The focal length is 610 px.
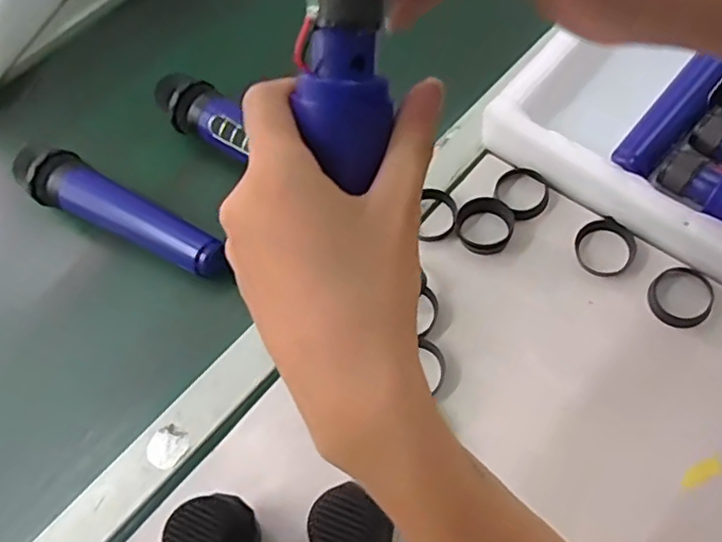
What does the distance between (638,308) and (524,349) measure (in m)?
0.089

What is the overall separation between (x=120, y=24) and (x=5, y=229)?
0.252 m

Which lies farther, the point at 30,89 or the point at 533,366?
the point at 30,89

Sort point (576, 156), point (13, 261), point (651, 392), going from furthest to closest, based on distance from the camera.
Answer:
point (13, 261)
point (576, 156)
point (651, 392)

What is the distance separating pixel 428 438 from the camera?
0.208m

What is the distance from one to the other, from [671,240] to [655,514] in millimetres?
187

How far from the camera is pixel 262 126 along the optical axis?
228 millimetres

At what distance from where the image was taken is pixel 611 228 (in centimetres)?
44.5

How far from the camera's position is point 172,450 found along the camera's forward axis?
434 millimetres

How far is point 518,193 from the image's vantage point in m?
0.470

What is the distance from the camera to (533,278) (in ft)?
1.446

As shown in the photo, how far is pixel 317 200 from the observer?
216 millimetres

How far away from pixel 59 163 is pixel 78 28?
233mm

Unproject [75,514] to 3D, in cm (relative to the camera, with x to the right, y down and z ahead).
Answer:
(-18.2, 15.9, 42.3)

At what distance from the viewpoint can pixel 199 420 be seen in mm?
443

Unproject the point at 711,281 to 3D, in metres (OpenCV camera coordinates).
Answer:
(0.253, 0.008, 0.411)

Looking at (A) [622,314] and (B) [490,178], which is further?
(B) [490,178]

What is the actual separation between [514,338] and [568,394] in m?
0.053

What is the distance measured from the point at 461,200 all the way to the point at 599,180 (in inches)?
4.11

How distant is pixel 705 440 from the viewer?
1.217ft

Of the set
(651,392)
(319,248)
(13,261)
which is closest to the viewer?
(319,248)

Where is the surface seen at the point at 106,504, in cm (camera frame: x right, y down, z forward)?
(-16.4, 15.4, 42.5)

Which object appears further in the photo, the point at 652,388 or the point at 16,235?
the point at 16,235
